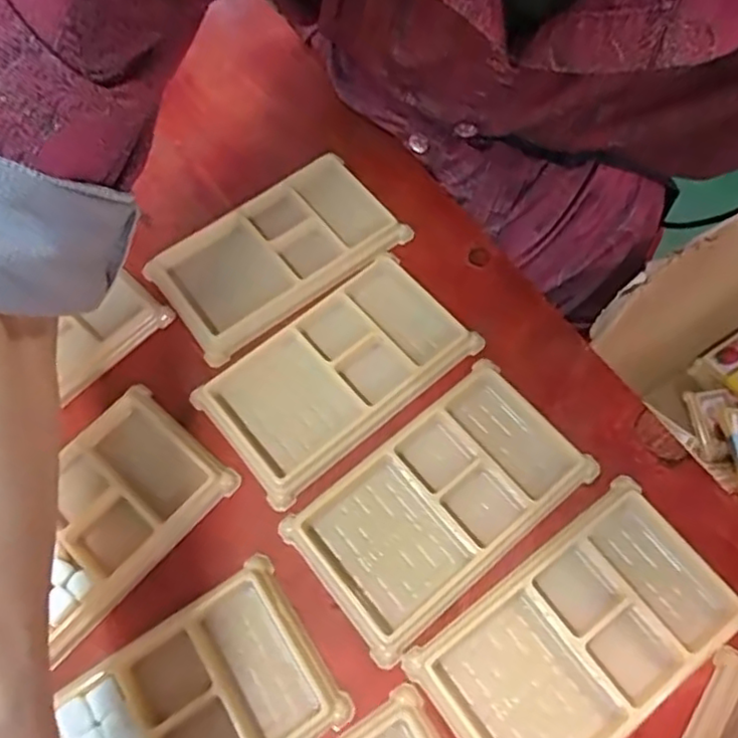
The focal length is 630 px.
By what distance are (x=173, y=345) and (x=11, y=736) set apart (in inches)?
8.29

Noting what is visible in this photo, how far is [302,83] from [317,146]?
5.8 centimetres

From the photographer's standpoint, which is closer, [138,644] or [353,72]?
[138,644]

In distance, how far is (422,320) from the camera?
13.67 inches

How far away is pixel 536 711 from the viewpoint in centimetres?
27.1

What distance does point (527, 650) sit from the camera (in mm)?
284

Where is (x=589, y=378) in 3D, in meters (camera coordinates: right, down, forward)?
(0.117, 0.005, 0.336)

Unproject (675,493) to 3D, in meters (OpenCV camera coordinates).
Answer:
(0.148, 0.060, 0.306)

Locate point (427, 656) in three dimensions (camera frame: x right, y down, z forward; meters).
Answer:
(0.025, 0.123, 0.271)

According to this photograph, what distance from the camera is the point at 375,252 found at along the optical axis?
0.364 metres

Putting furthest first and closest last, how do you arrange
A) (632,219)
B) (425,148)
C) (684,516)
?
(632,219)
(425,148)
(684,516)

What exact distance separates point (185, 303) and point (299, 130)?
0.461 feet

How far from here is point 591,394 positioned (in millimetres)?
332

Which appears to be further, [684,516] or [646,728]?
[684,516]

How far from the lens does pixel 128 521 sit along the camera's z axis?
0.309 m

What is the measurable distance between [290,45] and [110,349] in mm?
258

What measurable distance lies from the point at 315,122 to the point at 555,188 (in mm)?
159

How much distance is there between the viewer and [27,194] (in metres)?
0.210

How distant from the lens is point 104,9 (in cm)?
20.2

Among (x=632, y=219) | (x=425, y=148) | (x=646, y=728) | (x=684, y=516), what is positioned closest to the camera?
(x=646, y=728)

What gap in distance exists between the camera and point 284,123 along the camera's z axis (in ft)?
1.338

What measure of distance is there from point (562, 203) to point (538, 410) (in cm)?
14.8
